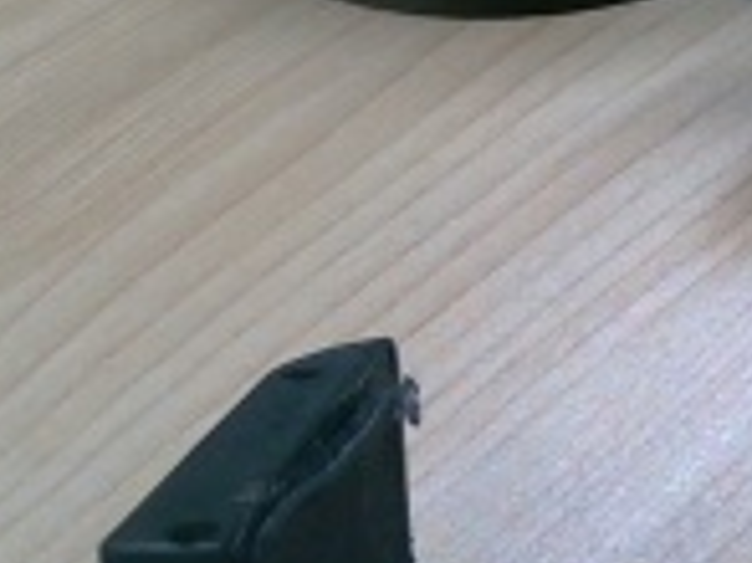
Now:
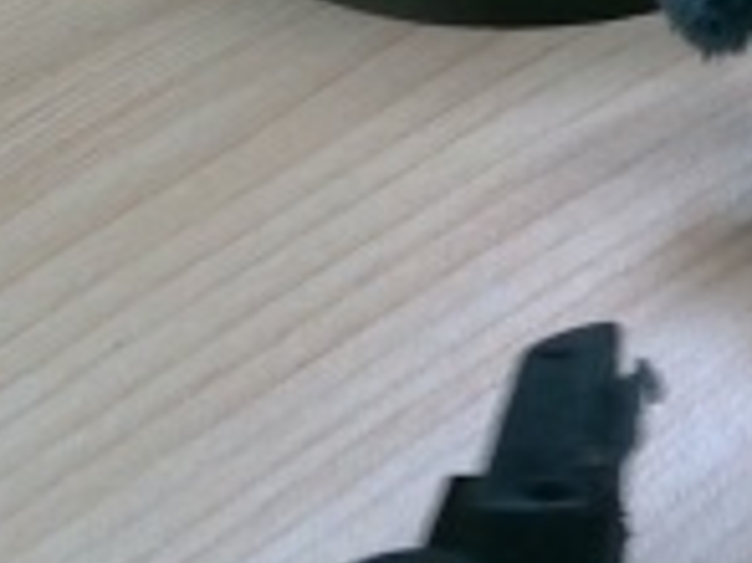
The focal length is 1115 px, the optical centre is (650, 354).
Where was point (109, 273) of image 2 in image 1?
[217, 270]
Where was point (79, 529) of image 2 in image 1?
hidden
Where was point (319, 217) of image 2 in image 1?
[407, 199]
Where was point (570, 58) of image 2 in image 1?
[617, 34]
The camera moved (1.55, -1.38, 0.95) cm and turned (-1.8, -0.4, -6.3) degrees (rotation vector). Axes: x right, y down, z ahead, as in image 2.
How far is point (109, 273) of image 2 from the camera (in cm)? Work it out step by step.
Match in image 1: (217, 270)
Lens distortion: small
Without the rotation = (217, 270) rotated by (1.8, 0.4, 6.3) degrees = (238, 188)
Parallax in x = 238 − 109 = 129 px
Pixels from centre = 238 − 650 = -412 px
Depth = (focal length × move right − pixels from centre × move ahead) / parallax = (1115 × 1.55 − (-412) × 0.95) / 129 = (1728.25 − (-391.4)) / 129 = 2119.65 / 129 = 16.4 cm
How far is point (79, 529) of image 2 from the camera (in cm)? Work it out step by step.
Match in image 1: hidden, so can't triangulate
Depth by eye ≈ 14.0 cm
